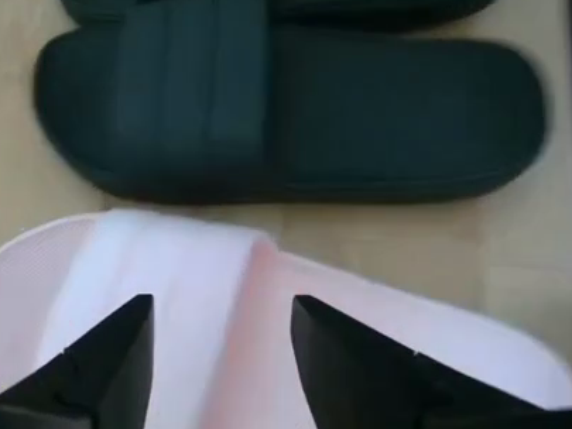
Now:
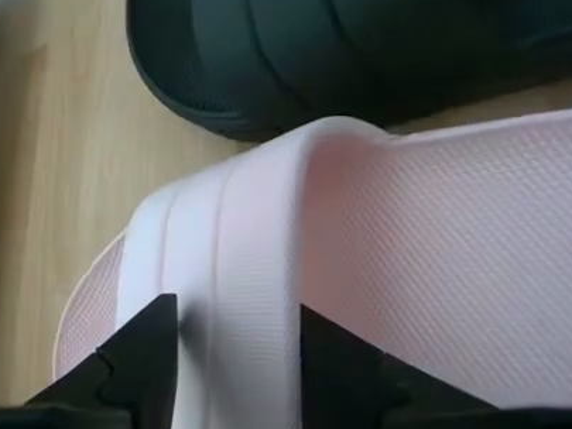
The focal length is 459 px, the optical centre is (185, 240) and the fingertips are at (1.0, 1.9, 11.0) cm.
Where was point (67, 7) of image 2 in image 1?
out of view
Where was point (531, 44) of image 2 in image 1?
[291, 186]
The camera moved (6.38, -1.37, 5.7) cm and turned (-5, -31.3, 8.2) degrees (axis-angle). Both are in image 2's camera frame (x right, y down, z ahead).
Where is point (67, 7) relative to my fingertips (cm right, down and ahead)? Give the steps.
Same point in image 1: out of view, so can't triangulate
Depth by eye: about 26.7 cm
Right of the camera: about -7.0 cm
Down from the camera: about -13.7 cm
Offset = (right, down, depth) - fingertips = (-7.0, -13.7, 26.7) - (1.0, 1.9, 11.0) = (-8.0, -15.6, 15.7) cm
Between the fingers? no
